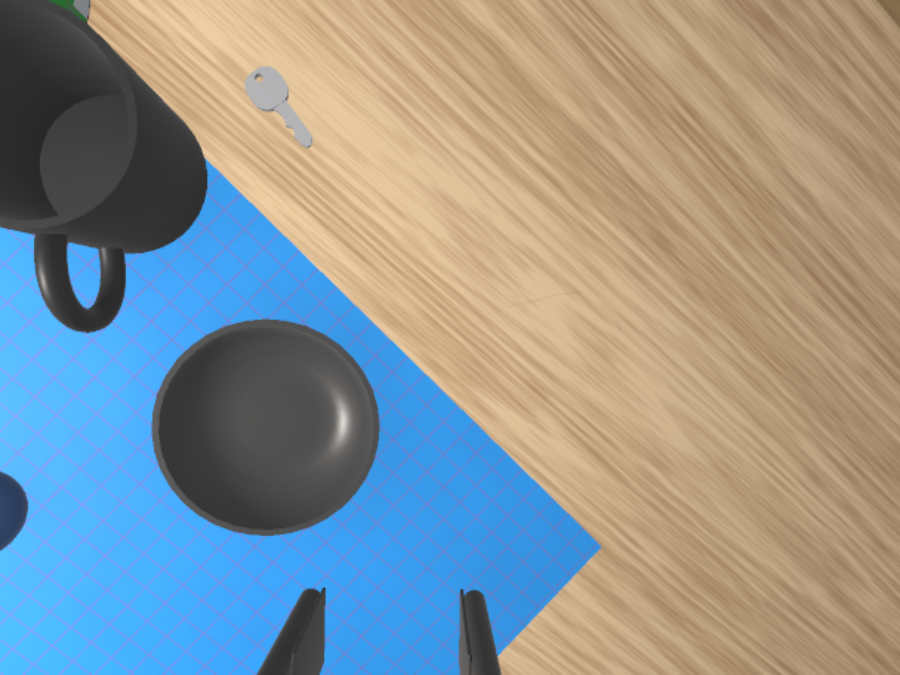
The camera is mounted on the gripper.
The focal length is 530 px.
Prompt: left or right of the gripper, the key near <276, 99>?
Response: left

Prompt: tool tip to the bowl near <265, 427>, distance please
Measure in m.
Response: 0.157 m

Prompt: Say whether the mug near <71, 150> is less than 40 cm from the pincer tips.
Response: yes

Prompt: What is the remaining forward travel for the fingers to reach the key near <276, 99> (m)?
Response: 0.120 m

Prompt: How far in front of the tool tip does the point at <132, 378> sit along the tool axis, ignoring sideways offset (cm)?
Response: 12.7 cm

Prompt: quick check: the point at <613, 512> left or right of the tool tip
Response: right

